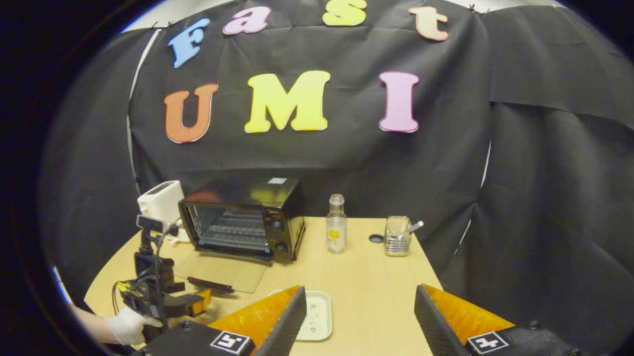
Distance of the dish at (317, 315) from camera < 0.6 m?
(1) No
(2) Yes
(2) Yes
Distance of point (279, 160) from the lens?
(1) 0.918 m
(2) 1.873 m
(1) 0.918 m
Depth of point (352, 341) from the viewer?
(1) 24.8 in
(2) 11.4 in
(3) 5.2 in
(2) 11.4 in
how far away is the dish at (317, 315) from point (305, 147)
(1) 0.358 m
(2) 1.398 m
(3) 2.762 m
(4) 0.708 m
(4) 0.708 m
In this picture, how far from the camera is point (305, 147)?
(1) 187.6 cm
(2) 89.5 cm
(2) 89.5 cm
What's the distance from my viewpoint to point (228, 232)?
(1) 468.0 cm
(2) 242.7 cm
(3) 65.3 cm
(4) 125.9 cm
(3) 65.3 cm
